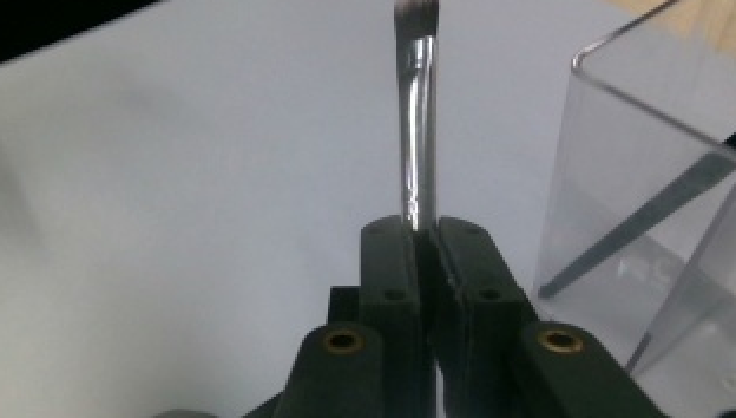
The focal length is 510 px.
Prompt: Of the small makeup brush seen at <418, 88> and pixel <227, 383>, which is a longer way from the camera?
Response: That would be pixel <227, 383>.

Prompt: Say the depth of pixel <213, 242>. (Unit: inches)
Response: I'd estimate 9.1 in.

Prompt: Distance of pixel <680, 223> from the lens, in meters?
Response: 0.111 m from the camera.

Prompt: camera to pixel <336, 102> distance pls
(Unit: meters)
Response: Estimated at 0.286 m.

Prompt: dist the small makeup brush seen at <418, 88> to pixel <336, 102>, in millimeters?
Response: Just about 195 mm.

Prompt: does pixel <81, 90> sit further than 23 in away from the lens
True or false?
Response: False

